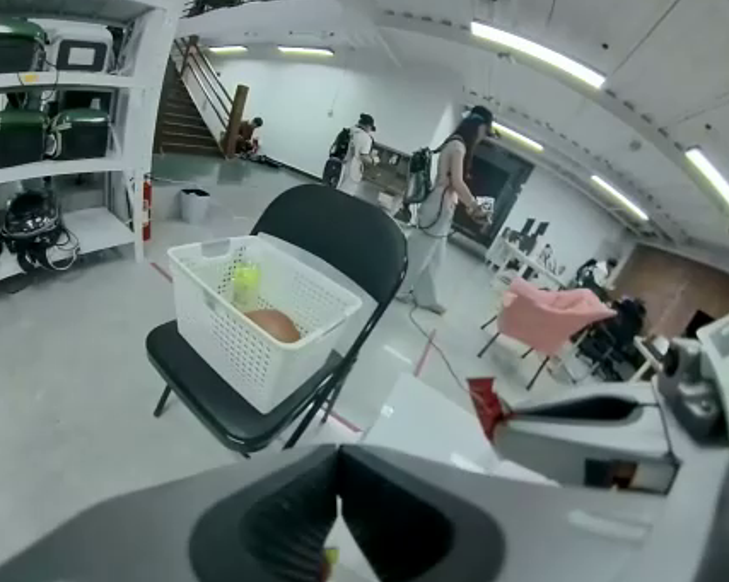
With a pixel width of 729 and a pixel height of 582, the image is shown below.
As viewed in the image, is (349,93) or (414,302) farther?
(349,93)

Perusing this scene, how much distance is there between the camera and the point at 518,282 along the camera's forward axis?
6.921 feet

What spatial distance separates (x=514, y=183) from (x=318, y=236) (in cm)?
652.6

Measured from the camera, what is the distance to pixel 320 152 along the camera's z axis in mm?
4483

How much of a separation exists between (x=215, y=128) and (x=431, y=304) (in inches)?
185.87

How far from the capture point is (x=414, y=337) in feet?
5.780

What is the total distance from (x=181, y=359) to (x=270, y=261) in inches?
12.43

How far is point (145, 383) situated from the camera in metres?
0.707

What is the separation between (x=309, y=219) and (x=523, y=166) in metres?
6.588

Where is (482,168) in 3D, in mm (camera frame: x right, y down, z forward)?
(2793, -2914, 5674)

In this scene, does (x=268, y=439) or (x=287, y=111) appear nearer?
(x=268, y=439)

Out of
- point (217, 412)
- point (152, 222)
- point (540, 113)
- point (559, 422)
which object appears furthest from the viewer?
point (540, 113)

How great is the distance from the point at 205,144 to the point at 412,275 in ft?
13.772

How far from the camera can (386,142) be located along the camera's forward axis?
13.271 feet

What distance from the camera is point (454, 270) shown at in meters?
3.880

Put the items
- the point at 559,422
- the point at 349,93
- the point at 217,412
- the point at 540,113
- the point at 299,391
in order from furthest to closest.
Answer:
the point at 349,93 → the point at 540,113 → the point at 299,391 → the point at 217,412 → the point at 559,422

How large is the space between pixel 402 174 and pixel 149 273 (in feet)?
12.467

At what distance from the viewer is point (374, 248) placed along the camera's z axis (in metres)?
0.619

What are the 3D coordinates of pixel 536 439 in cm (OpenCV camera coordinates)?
(9.9, 8.0, 11.9)

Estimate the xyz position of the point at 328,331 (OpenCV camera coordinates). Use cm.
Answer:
(-6.0, 6.9, 42.4)

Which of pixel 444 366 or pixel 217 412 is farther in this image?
pixel 444 366

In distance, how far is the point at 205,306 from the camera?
1.329 feet

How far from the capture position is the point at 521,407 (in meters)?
0.156
